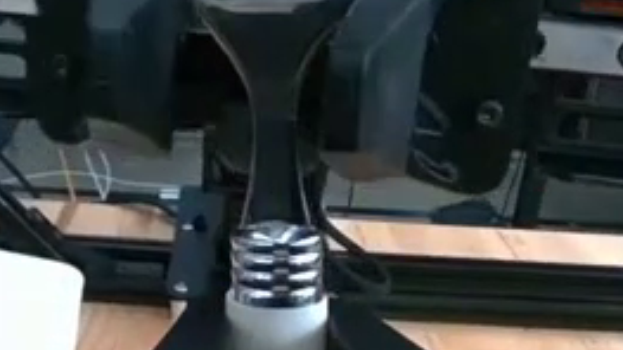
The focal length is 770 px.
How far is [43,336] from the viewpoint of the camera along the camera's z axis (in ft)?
1.194

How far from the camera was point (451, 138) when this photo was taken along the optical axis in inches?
6.29

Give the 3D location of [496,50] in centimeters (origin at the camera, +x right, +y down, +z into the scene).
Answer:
(3.5, -2.4, 15.5)

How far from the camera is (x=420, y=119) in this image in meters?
0.159

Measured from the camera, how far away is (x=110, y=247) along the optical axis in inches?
23.32

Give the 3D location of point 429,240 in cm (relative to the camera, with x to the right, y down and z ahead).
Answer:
(10.3, 5.9, 71.1)

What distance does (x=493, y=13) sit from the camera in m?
0.153

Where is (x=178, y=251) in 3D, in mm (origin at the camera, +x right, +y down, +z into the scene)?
(-101, 58, 575)

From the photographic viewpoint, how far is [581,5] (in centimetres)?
17.2

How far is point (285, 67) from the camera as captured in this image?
0.094 m

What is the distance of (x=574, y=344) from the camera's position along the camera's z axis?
0.577 metres

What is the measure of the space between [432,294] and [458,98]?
0.446 metres

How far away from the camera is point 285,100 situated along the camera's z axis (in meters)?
0.094

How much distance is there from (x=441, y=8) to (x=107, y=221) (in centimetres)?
57.0
